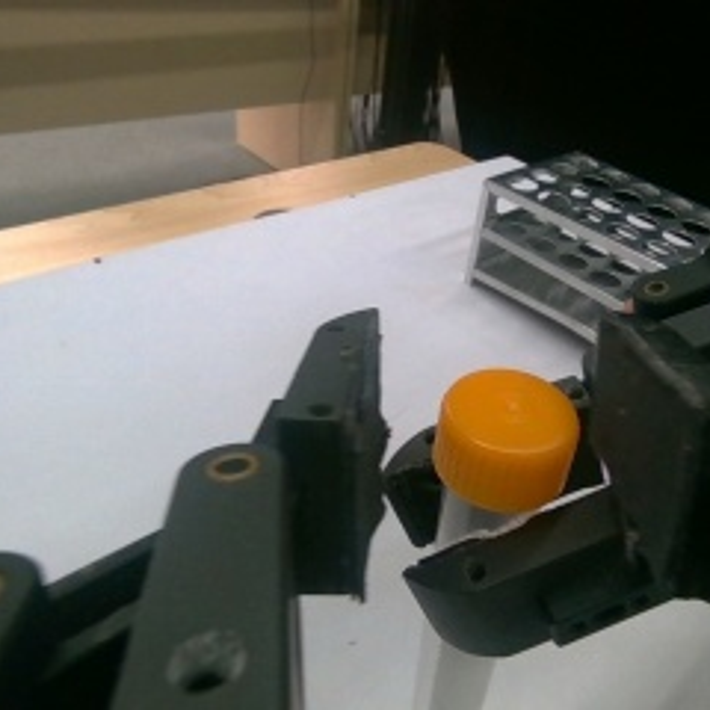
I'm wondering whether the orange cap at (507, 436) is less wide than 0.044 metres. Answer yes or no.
yes
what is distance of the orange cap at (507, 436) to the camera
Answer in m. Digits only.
0.090
